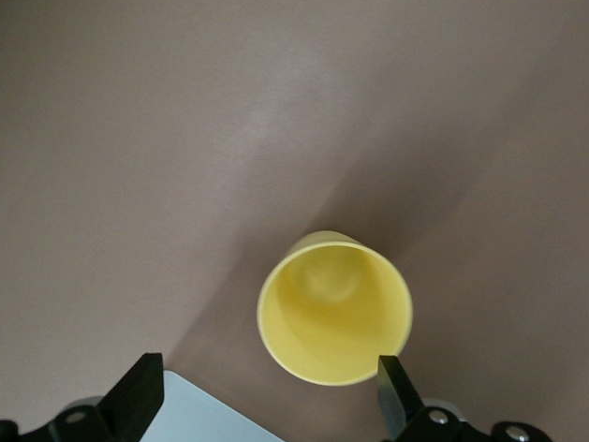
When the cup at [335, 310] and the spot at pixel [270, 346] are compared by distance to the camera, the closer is the spot at pixel [270, 346].
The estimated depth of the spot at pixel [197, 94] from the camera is 24cm.
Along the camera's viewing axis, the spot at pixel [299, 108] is 24cm out.
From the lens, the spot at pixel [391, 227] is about 26cm away.
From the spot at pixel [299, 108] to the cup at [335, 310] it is 14cm.
